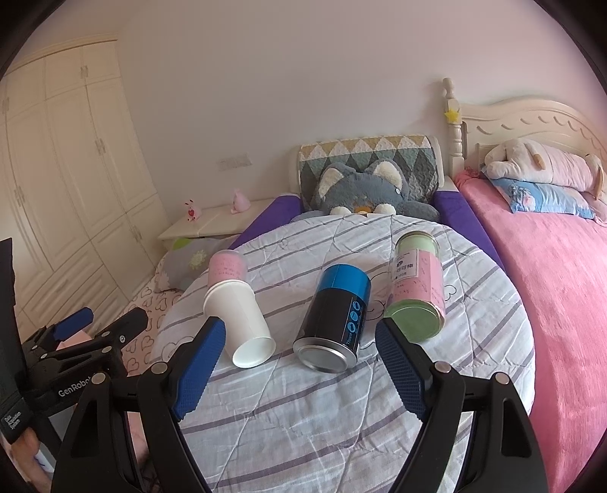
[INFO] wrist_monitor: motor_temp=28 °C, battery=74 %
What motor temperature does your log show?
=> My log shows a motor temperature of 28 °C.
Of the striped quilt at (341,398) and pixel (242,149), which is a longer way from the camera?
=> pixel (242,149)
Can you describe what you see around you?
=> I'm in a bedroom, with my gripper open over a striped white cloth where a cup and some cans or similar containers are lying. A grey plush toy sits behind them, with a bed on the right and a tall wardrobe on the left.
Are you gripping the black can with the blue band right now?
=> No, it is lying on the cloth and my fingers are open.
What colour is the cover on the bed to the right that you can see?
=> Pink.
